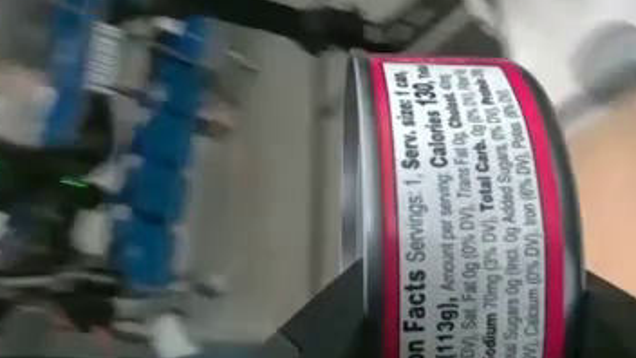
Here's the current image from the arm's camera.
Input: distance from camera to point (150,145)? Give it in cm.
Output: 375.0 centimeters
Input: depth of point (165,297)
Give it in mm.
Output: 3456 millimeters
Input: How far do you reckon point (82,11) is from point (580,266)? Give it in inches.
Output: 158.9 inches
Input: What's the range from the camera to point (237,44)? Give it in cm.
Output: 427.3 centimeters
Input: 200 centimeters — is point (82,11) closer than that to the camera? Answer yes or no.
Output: no
